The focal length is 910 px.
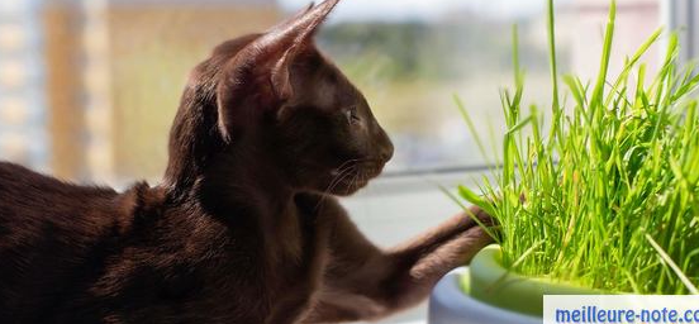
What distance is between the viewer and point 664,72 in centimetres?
56

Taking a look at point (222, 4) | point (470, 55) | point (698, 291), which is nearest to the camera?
point (698, 291)

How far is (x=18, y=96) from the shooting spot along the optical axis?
2.97 feet

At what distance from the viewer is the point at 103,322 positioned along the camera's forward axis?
0.50 m

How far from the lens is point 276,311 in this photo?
55cm

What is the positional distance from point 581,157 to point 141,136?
1.78 ft

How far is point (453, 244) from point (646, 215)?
0.18m

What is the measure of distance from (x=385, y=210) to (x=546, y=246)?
39 centimetres

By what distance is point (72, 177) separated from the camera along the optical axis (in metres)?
0.91

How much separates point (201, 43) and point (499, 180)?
423 mm

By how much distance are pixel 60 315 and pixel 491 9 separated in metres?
0.68

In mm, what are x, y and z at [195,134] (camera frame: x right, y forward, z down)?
(-88, 523, -16)

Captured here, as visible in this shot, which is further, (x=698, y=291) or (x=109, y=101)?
(x=109, y=101)

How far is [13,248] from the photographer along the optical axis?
0.51 metres

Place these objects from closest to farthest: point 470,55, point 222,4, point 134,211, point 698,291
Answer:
point 698,291 → point 134,211 → point 222,4 → point 470,55

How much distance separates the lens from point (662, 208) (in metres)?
0.49

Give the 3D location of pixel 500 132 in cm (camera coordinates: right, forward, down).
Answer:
(17, 105, -3)

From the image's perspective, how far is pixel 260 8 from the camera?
0.93 metres

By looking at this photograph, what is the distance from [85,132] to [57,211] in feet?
1.28

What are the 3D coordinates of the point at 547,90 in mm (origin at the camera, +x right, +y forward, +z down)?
(236, 1080, -85)

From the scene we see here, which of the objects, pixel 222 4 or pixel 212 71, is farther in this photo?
pixel 222 4

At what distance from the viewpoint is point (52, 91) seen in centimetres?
90

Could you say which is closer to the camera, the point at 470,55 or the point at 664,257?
the point at 664,257
